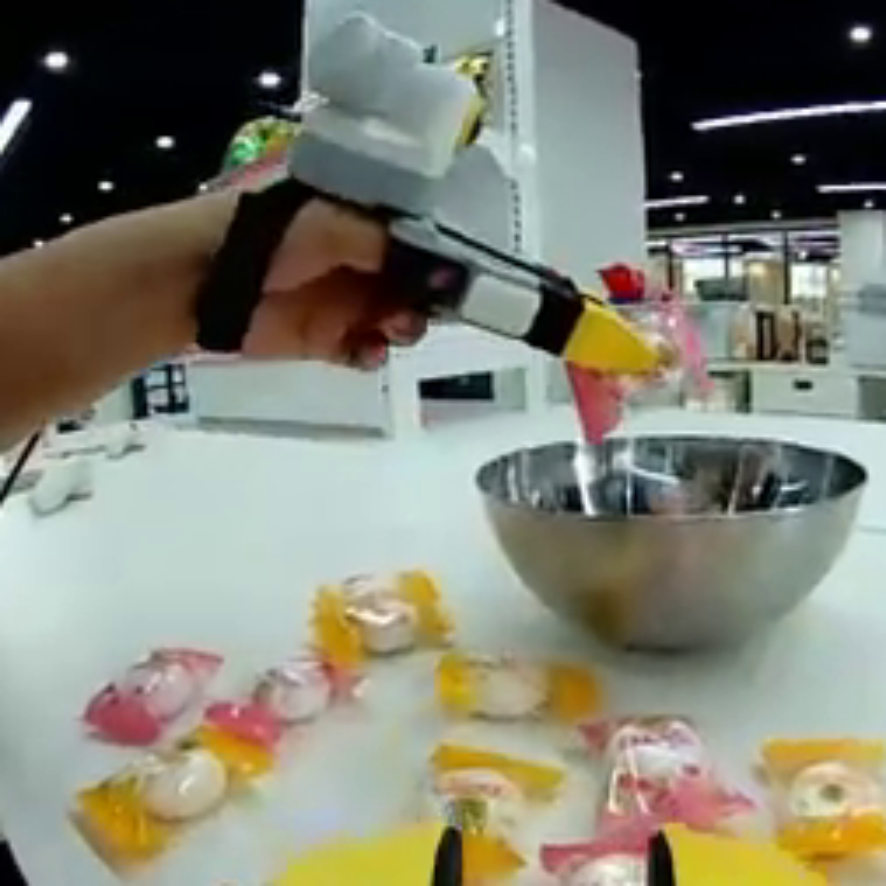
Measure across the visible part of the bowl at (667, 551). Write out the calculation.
Actual span ≈ 15.7 cm
Edges: (499, 542), (845, 542)
Span in pixels = 845 - 499 = 346 px
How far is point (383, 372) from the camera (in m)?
1.11
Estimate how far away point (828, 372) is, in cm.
240.0
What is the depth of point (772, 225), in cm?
564.4
